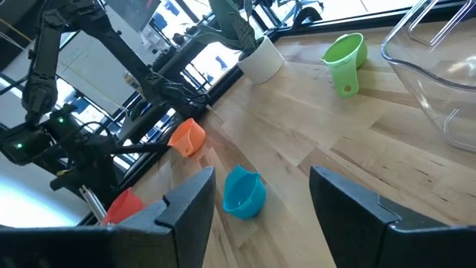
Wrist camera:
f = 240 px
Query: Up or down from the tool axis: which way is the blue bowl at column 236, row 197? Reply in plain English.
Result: In the end effector's frame, pointing straight at the blue bowl at column 236, row 197 requires the gripper to move down.
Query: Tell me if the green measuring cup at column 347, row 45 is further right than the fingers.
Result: yes
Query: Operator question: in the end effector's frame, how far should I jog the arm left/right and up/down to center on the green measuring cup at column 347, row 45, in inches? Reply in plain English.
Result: The sideways and vertical offset from the gripper's axis to the green measuring cup at column 347, row 45 is 6.2 in right and 2.2 in up.
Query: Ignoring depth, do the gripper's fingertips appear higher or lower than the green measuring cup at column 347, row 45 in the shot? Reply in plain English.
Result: The gripper's fingertips are lower in the shot.
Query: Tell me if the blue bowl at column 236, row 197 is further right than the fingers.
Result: no
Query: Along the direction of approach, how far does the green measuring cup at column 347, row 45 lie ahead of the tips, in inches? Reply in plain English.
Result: Moving straight along its axis, the tool tip reaches the level of the green measuring cup at column 347, row 45 after 12.5 in.
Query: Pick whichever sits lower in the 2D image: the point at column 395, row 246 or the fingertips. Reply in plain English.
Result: The point at column 395, row 246 is lower in the 2D image.
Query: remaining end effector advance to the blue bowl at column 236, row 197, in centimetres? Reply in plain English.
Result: In the pointing direction, the distance still to close between the jaws and the blue bowl at column 236, row 197 is 18.7 cm.
